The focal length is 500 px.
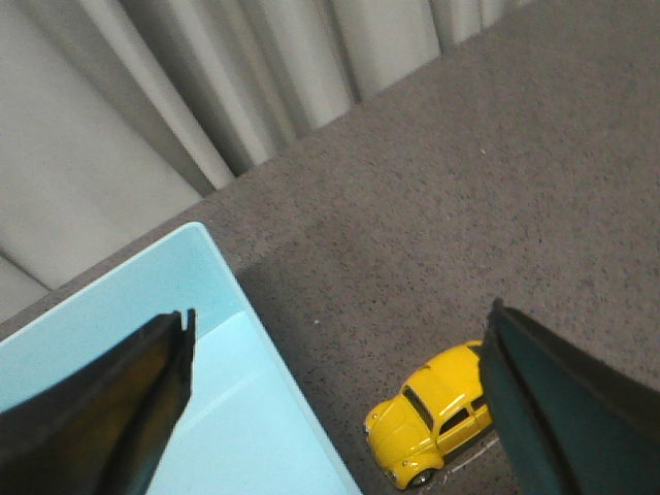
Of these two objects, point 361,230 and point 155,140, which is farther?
point 155,140

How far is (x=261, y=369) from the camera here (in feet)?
1.270

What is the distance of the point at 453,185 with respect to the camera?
0.457 metres

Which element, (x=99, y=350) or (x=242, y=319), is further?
(x=242, y=319)

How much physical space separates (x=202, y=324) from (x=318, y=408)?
129 millimetres

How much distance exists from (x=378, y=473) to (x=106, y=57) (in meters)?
0.434

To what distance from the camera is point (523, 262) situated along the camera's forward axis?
375 mm

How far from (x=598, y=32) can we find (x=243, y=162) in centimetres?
41.8

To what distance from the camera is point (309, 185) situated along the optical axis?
1.741 ft

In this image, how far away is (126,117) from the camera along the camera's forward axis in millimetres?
514

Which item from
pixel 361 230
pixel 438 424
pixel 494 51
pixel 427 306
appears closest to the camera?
pixel 438 424

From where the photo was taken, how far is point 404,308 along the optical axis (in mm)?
383

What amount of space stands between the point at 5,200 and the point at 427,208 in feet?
1.320

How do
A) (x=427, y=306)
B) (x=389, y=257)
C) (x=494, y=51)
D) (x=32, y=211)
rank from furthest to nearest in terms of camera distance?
(x=494, y=51)
(x=32, y=211)
(x=389, y=257)
(x=427, y=306)

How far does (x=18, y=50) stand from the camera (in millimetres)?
429

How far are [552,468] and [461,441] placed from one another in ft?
0.729

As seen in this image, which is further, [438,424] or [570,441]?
[438,424]

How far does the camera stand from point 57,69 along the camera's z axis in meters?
0.454

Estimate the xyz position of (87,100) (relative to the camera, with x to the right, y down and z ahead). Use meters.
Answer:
(-0.229, -0.116, 0.478)

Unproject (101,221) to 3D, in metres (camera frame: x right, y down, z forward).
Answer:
(-0.245, -0.004, 0.543)

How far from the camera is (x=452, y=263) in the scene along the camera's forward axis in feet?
1.302

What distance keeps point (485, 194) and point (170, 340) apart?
377mm

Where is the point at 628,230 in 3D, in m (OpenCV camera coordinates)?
(0.212, 0.004, 0.364)
